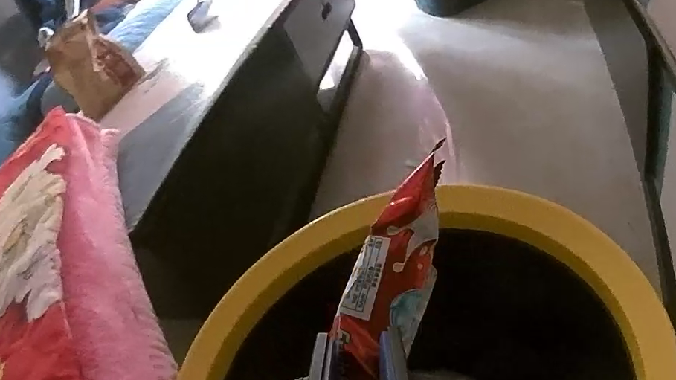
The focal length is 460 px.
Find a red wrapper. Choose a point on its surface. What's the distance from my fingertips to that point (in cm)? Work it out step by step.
Where the fingertips would meet: pixel (355, 367), depth ≈ 12.9 cm
Red wrapper: pixel (390, 282), depth ≈ 13.6 cm
Ahead = object depth - fingertip depth = 13.6 - 12.9 = 0.7 cm
Right of the fingertips ≈ 1.1 cm
Down from the fingertips ≈ -2.4 cm
Straight-line distance = √(ahead² + right² + down²) = √(0.7² + 1.1² + (-2.4)²) = 2.7 cm
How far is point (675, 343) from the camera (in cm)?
16.0
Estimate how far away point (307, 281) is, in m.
0.300
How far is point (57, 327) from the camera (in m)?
0.245
